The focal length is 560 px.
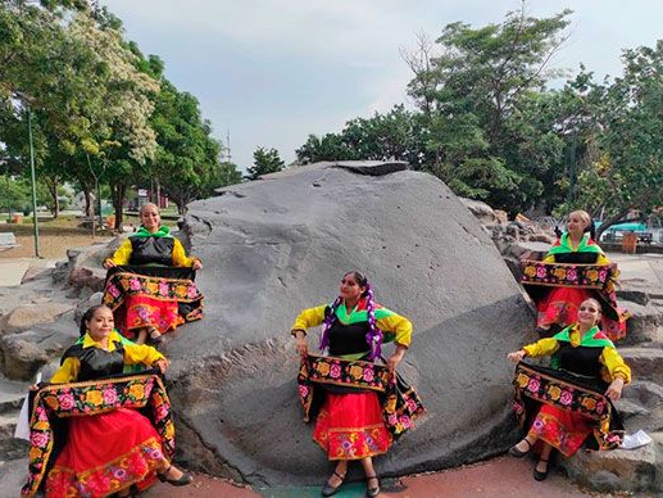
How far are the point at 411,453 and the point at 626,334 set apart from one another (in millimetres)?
2222

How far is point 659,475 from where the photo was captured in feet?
11.6

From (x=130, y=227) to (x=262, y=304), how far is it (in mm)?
27035

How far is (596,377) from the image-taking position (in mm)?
3624

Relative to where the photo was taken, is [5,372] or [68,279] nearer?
[5,372]

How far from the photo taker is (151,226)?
4645 millimetres

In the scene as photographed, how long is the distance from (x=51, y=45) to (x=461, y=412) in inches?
572

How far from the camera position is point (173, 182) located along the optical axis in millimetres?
27077

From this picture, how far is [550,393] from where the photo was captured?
369 cm

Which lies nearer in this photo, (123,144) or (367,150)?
(123,144)

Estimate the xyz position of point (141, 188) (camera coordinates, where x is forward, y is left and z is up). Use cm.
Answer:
(4499, 1496, 481)

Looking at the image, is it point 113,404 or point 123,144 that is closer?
point 113,404

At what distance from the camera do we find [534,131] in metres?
23.4

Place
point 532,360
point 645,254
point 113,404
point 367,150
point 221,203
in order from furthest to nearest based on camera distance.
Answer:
point 367,150 → point 645,254 → point 221,203 → point 532,360 → point 113,404

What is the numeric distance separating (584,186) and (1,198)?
58.9 m

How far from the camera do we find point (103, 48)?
16.0 meters

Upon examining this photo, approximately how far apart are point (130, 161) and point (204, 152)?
6.29 meters

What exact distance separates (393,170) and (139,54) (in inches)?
819

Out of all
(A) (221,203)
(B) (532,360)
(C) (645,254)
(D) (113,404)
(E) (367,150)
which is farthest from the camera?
(E) (367,150)

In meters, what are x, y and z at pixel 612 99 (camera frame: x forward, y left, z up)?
(13.36, -6.77, 3.60)

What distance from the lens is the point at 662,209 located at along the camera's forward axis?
44.9ft

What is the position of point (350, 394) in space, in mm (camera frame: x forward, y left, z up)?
(3607, -124, -933)

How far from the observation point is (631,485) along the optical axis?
3.49 m
